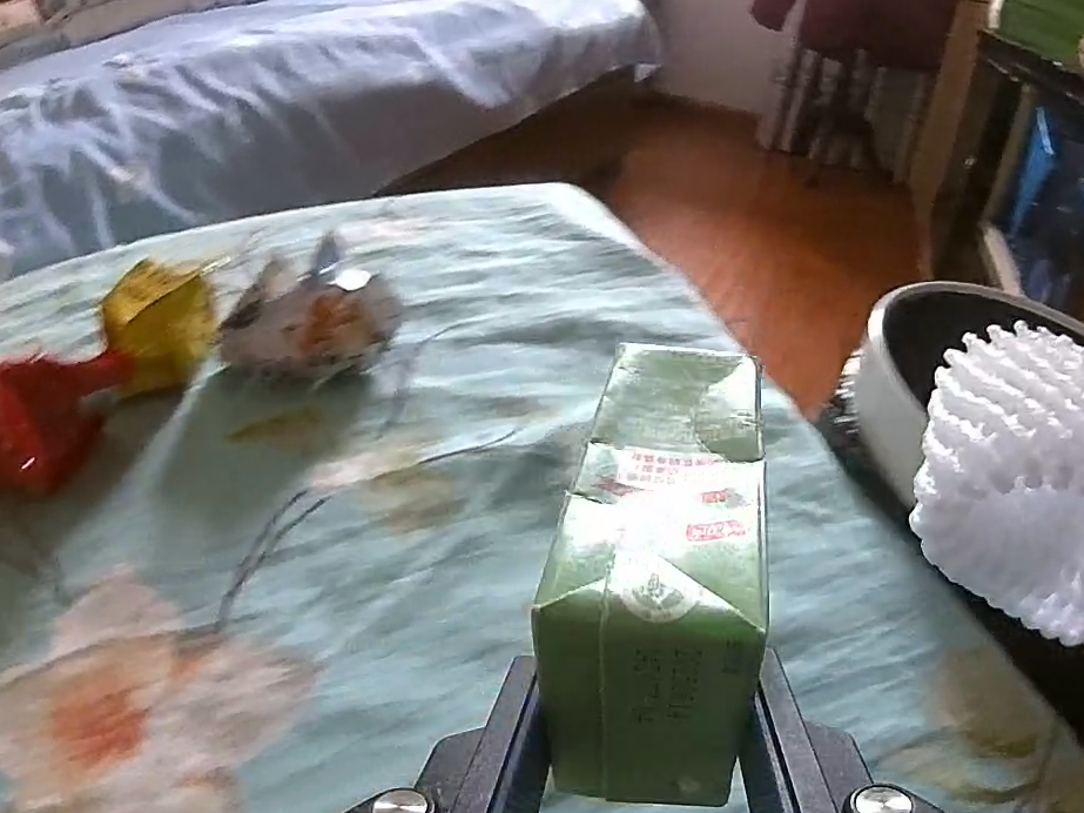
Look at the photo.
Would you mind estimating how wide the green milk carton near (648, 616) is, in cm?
I'd estimate 3.1 cm.

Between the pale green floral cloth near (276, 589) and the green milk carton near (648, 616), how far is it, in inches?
About 5.6 in.

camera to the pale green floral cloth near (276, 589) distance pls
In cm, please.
It's roughly 18.9 cm from the lens.

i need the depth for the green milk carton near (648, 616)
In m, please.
The camera is 0.093 m from the green milk carton near (648, 616).

